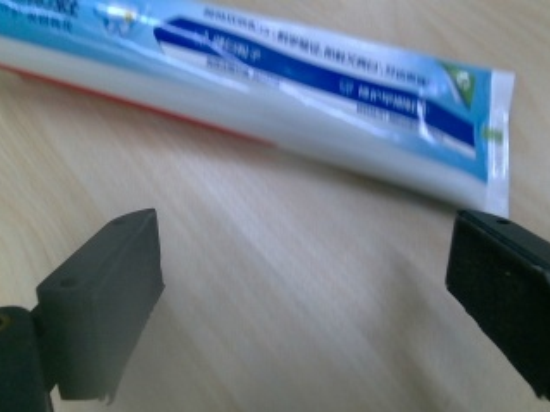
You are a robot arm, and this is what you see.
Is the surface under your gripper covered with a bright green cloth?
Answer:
No, it's a bare, light wood-look surface.
depth from camera for the tube seen at (250, 85)
Report lengths in cm. Just the number.
Answer:
12.5
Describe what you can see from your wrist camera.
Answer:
A blue and white tube with printed text, which looks like toothpaste, lies across the top of the view on a light wood-grain surface. Two dark gripper fingers reach in from the lower left and the right, with empty surface between them. The image is slightly blurry.
How far does the tube seen at (250, 85) sit from the spot at (292, 340) (cm)? Just the number.
Answer:
8.2
Tell me the distance from the viewpoint to the spot at (240, 352). Report lengths in cm. Just the number.
Answer:
10.9
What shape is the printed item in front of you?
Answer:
Long and tubular, with a flattened end.
How far is the spot at (292, 340) from where the picture was taken (cm)? Just the number.
Answer:
11.0
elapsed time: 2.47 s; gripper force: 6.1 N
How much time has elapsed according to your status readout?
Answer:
2.47 s
